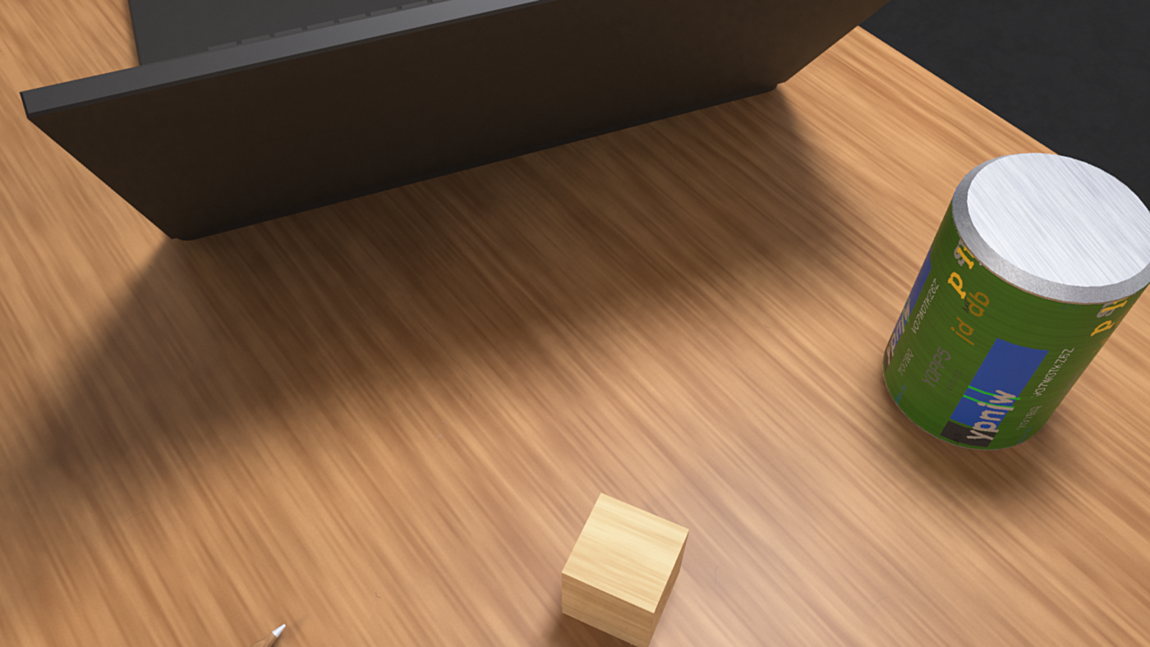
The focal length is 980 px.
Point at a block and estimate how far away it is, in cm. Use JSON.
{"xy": [623, 570], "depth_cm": 34.9}
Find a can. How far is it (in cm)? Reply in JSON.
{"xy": [1016, 298], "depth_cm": 34.6}
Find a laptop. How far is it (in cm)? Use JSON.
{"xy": [399, 91], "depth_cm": 36.1}
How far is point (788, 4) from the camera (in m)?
0.403
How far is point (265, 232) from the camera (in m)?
0.497
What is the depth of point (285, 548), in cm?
39.5
